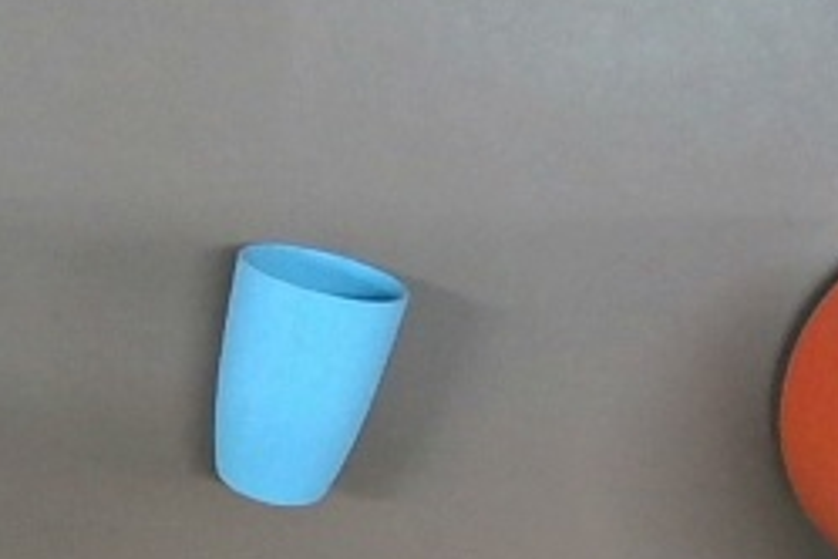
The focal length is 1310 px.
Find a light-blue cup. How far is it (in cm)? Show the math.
Position in the image: (314, 314)
Endpoints: (266, 503), (328, 254)
Apparent size = √((328 − 266)² + (503 − 254)²) = 257 px
True size ≈ 12.0 cm
Distance from the camera = focal length × true size ÷ apparent size = 1310 × 12.0 ÷ 257 = 61.2 cm
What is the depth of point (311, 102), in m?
0.61
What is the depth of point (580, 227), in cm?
62.3
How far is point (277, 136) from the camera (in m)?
0.61
